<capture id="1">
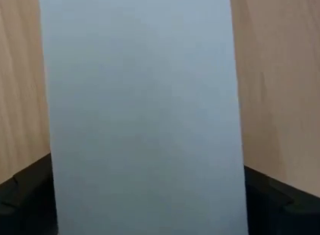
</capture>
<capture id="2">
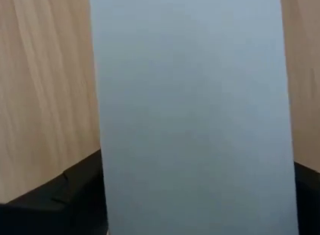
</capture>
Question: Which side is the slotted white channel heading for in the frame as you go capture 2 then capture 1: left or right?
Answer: left

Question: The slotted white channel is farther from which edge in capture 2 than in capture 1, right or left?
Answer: left

